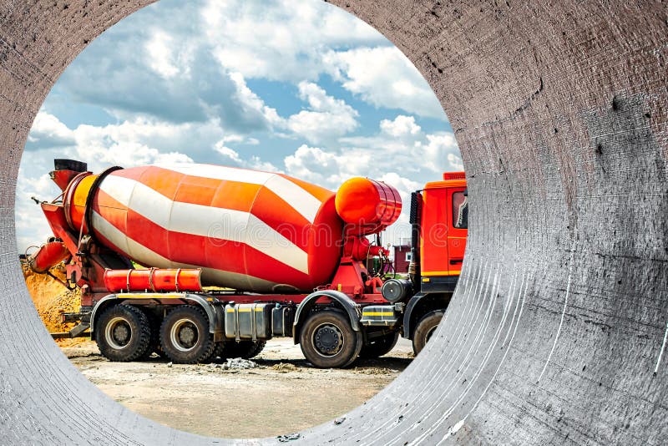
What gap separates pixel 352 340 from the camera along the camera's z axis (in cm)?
1021

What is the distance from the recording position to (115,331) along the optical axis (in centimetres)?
1169

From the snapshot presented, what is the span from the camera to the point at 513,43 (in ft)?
9.69

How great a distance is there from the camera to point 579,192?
283 centimetres

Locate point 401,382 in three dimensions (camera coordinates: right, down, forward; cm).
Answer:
(45, 108, 432)

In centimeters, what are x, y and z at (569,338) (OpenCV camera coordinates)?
(100, 49, 270)

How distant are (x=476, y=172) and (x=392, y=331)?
6.67 meters

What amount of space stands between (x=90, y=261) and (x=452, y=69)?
1041cm

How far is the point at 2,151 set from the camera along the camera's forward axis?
3.02 m

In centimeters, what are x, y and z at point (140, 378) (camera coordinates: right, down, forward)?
(-287, 231, 949)

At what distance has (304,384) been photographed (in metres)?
8.94

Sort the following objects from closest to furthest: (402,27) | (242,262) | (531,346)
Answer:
(531,346) < (402,27) < (242,262)

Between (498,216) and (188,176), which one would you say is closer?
(498,216)

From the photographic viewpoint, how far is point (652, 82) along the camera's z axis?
2252mm

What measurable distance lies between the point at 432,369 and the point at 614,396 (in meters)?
1.73

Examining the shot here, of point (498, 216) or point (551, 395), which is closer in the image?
point (551, 395)

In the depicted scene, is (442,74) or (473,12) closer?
(473,12)

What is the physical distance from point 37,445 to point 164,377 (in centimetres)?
708

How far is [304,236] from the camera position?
35.6 feet

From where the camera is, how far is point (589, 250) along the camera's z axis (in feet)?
8.99

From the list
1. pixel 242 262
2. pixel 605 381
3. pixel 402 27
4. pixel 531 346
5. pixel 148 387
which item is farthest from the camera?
pixel 242 262

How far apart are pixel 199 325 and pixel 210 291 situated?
1007 mm

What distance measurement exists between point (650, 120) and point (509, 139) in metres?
1.07
